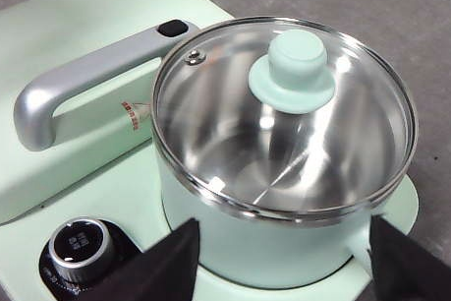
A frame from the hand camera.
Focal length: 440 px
[request] Using clock directions with 12 straight ahead, is the chrome handle nearer 9 o'clock or 3 o'clock for someone in front of the camera facing it?
[reply] 3 o'clock
[request] With the least rotation, the arm should get the chrome handle off the edge of the image. Should the camera yaw right or left?
[reply] right
